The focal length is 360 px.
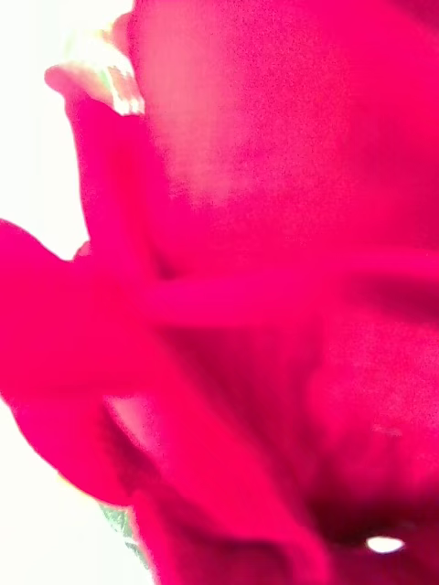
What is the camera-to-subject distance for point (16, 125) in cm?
29.5

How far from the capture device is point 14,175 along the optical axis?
0.306m

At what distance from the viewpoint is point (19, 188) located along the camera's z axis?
12.19 inches

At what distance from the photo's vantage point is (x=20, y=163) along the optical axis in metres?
0.303

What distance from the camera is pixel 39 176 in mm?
310

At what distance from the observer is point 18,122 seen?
295 mm

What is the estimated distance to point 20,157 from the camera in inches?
11.90
